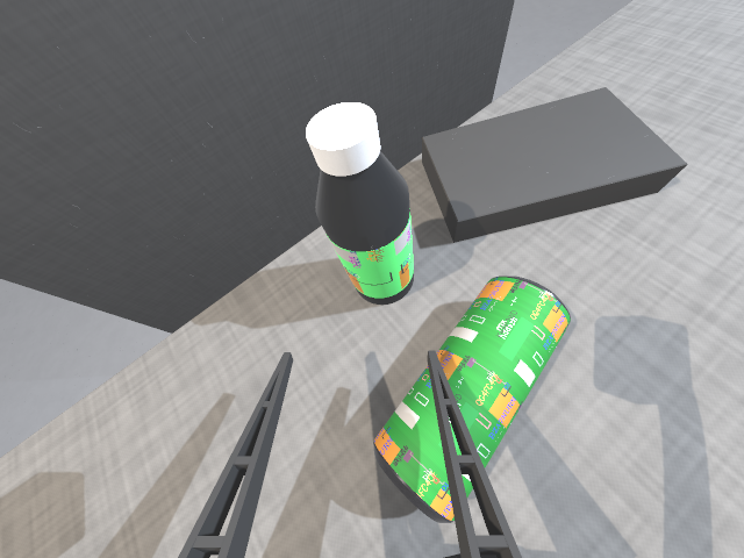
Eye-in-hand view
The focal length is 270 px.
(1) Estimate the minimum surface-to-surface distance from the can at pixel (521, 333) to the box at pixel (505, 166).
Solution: About 53 millimetres.
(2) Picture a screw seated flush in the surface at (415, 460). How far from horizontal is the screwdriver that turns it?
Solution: About 81 deg.
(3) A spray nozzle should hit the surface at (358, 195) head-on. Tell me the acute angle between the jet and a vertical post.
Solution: About 64 deg.
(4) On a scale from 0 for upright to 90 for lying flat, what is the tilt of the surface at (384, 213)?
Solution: About 25 deg.
